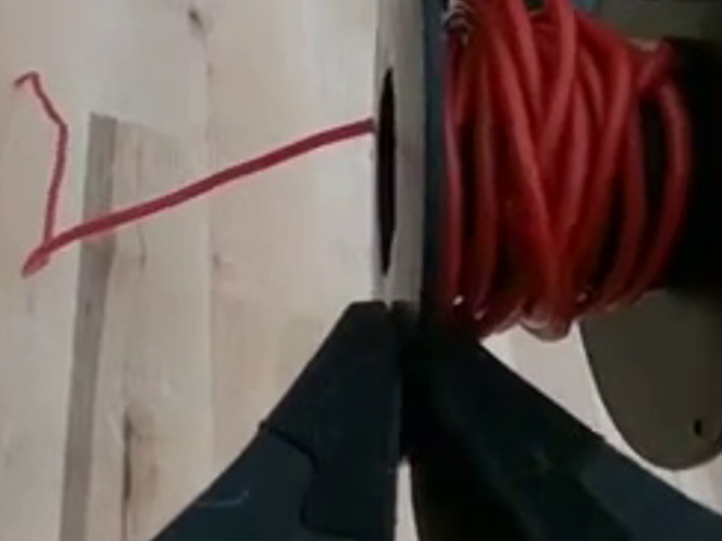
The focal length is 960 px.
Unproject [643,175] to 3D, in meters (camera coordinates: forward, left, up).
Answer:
(0.106, -0.031, 0.011)

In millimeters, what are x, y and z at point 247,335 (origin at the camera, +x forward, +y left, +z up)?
(309, 37, -20)

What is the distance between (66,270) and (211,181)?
66mm

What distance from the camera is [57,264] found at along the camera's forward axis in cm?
27.9

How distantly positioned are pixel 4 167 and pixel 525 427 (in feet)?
0.79

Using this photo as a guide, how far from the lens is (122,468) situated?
26.6 cm

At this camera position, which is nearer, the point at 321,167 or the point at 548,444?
the point at 548,444

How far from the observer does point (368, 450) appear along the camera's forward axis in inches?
2.89

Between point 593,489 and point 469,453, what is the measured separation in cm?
1.2

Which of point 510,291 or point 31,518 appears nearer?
point 510,291

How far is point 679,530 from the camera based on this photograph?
0.06m

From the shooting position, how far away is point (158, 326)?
0.29 m

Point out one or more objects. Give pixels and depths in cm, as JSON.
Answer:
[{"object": "red winding", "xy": [563, 158], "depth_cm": 10.2}]

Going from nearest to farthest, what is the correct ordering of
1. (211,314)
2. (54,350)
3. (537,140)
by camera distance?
(537,140) → (54,350) → (211,314)

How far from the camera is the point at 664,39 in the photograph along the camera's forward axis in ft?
0.37

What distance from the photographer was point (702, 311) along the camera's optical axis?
0.358ft

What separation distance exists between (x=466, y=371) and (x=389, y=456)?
0.02 meters

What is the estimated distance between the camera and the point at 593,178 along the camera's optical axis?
10.3cm
